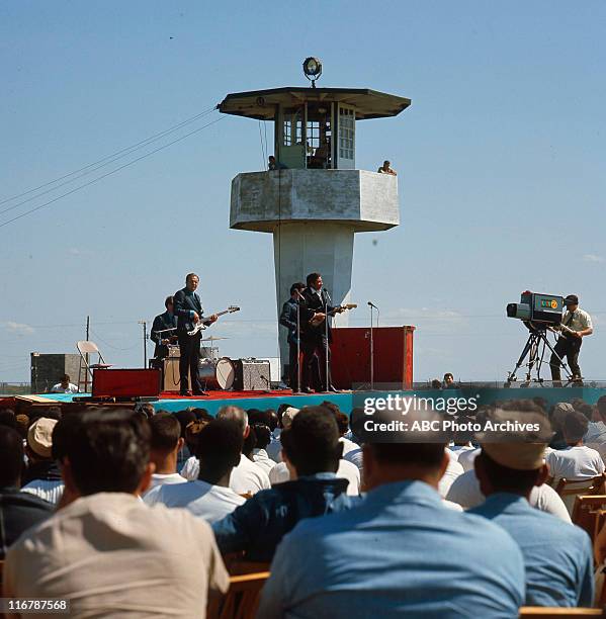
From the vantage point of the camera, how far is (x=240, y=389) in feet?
67.0

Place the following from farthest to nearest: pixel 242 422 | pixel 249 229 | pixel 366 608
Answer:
pixel 249 229, pixel 242 422, pixel 366 608

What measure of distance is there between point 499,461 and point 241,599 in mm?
821

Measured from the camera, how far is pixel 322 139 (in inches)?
1153

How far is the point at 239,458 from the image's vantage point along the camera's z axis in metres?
4.99

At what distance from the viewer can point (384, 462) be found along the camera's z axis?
2.87 metres

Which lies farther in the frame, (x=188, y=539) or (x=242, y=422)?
(x=242, y=422)

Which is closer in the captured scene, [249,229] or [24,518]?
[24,518]

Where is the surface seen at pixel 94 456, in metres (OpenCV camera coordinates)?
(-0.49, 0.35, 2.81)

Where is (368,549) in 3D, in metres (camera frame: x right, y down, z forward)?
(0.14, 0.52, 2.59)

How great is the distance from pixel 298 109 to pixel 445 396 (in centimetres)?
2498

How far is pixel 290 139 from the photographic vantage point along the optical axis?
2917 centimetres

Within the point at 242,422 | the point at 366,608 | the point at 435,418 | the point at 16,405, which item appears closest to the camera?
the point at 366,608

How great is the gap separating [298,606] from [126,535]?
1.34ft

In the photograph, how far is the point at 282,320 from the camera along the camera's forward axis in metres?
17.5

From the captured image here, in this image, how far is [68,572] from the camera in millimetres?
2588

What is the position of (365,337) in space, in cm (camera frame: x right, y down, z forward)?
(122, 54, 2317)

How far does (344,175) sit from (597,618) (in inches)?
1027

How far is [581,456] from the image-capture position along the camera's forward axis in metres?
6.72

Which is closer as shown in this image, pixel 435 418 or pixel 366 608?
pixel 366 608

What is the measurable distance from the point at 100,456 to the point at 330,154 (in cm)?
2646

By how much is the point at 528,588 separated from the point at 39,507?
4.86 feet

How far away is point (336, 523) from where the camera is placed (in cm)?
264
